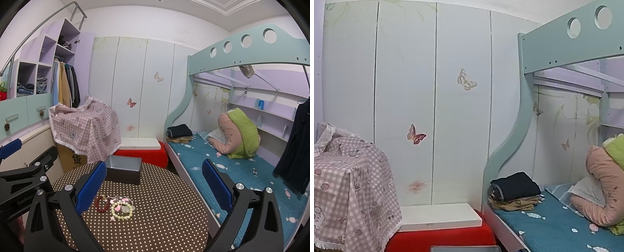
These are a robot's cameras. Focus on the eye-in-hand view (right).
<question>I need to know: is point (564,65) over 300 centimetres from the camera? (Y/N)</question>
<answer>N</answer>
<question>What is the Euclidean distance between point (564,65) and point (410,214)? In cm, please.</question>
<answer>~133.3 centimetres</answer>
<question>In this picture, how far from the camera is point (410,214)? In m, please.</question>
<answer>~1.453 metres</answer>
